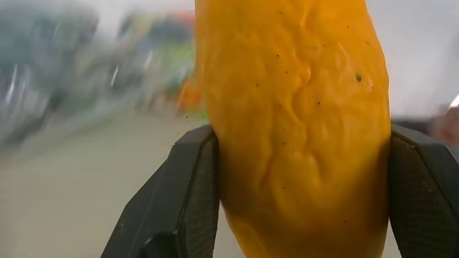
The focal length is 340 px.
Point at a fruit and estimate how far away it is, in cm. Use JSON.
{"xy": [294, 105], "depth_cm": 7.4}
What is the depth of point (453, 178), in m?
0.067
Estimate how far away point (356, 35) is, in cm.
8.1
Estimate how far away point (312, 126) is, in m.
0.074
